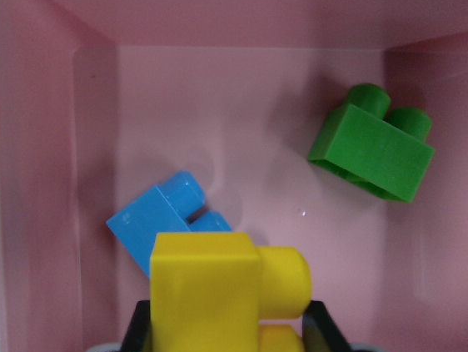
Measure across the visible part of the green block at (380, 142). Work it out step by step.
Real span ≈ 7.0 cm
Endpoints: (327, 116), (427, 166)
Span in the image = √((427 - 327)² + (166 - 116)²) = 112 px
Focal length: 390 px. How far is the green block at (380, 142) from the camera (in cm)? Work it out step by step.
Distance = focal length · real span / span in the image = 390 · 7.0 / 112 = 24.4 cm
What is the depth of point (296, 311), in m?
0.14
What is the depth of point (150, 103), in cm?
26.1
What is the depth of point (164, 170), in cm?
26.4
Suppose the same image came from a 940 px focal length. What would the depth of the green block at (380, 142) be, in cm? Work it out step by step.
Distance = focal length · real span / span in the image = 940 · 7.0 / 112 = 58.8 cm
